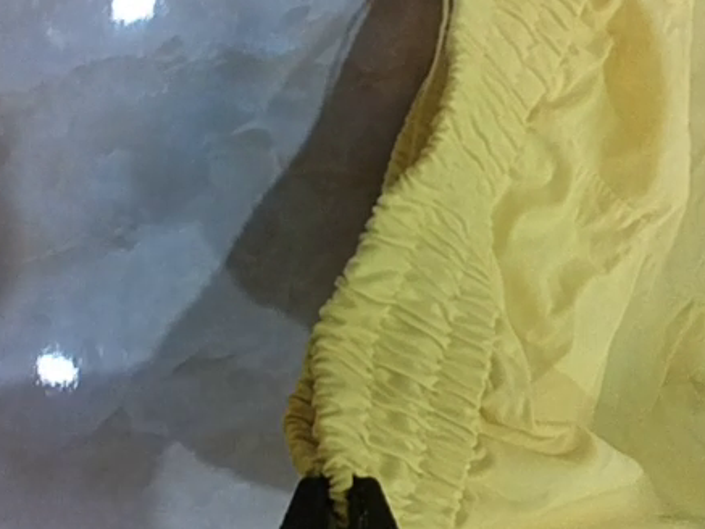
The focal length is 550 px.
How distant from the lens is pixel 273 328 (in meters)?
0.172

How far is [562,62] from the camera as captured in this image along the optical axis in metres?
0.198

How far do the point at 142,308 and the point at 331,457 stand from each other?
0.077m

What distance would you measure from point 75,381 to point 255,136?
8.8 centimetres

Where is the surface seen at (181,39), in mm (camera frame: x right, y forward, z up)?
(-45, 131, 59)

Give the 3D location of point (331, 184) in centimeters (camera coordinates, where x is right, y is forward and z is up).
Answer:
(-0.6, 16.8, 2.5)

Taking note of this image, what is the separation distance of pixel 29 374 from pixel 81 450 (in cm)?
3.1

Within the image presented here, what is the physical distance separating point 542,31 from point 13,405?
0.216 metres

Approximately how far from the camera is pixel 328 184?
0.549 ft

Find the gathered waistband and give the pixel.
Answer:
(381, 371)

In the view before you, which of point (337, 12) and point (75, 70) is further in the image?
point (337, 12)

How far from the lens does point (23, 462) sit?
0.140 m

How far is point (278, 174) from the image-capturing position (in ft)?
0.518

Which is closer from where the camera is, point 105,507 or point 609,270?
point 105,507

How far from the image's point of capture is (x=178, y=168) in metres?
0.142

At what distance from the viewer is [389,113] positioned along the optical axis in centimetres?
17.2

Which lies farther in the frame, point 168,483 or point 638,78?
point 638,78

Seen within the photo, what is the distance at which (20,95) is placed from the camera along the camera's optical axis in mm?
114
